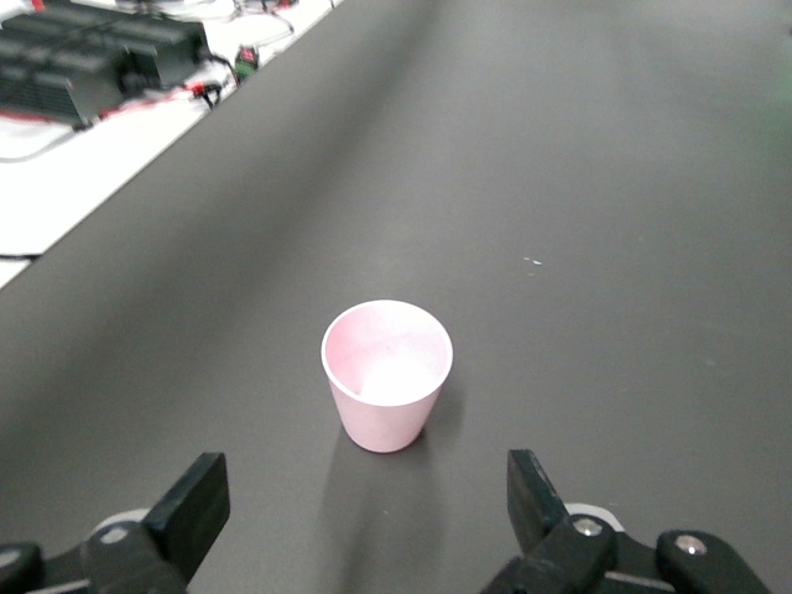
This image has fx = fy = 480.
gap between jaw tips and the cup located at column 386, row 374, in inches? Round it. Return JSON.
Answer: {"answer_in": 7}
